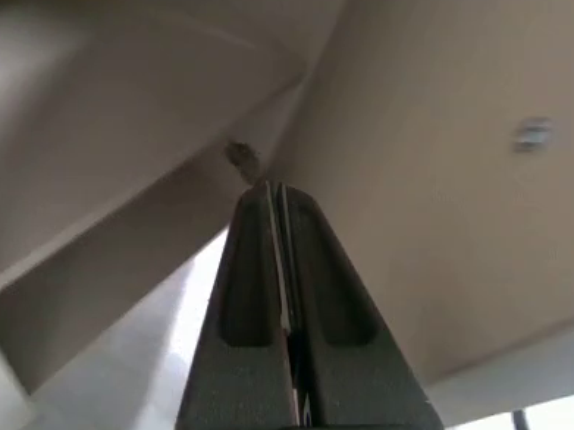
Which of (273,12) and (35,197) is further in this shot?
(273,12)

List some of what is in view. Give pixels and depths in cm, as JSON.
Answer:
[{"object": "shelf", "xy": [66, 190], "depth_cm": 36.0}]

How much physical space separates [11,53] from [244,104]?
213 mm

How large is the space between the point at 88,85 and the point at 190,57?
0.351 ft

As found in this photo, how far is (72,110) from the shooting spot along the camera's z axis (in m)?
0.39

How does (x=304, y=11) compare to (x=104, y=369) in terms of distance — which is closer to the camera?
(x=304, y=11)

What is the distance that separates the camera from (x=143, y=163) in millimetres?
399

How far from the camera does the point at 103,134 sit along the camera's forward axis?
396 millimetres

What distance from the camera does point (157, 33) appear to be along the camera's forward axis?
46.6 centimetres

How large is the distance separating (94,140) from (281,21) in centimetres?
23.0

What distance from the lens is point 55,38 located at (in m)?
0.41

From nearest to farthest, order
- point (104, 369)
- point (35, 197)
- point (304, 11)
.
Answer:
point (35, 197), point (304, 11), point (104, 369)

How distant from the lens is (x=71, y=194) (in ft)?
1.18

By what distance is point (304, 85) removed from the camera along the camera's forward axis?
52.3 cm

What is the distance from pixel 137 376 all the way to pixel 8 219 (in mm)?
444

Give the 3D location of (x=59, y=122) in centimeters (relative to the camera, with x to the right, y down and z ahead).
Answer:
(-19.0, -7.7, 38.3)

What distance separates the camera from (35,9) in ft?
1.36

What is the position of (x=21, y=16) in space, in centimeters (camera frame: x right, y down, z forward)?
(-23.7, -17.7, 40.6)
